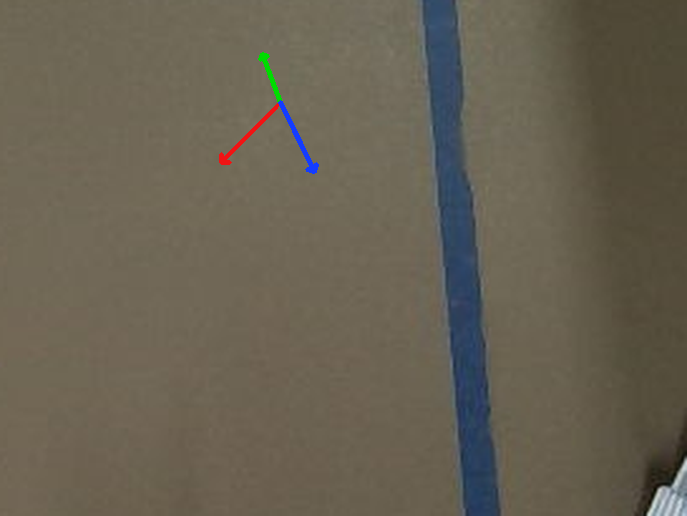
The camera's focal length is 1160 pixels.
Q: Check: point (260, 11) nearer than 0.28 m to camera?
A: no
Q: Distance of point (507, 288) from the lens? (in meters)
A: I'd estimate 0.327 m.
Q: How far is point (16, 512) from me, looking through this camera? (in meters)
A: That's 0.321 m.
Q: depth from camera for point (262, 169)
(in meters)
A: 0.337 m or so.
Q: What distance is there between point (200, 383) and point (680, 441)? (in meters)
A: Around 0.135 m, point to point.
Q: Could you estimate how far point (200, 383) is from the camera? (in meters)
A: Approximately 0.326 m.
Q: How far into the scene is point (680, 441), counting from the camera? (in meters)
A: 0.317 m or so.
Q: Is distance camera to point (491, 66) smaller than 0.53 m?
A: yes
